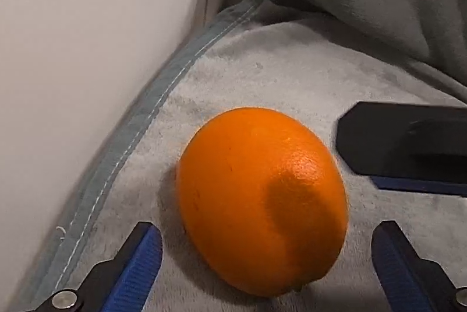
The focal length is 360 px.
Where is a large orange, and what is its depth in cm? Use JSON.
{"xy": [261, 188], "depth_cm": 11.4}
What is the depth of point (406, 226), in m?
0.187
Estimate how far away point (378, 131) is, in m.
0.085
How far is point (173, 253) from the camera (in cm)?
13.8
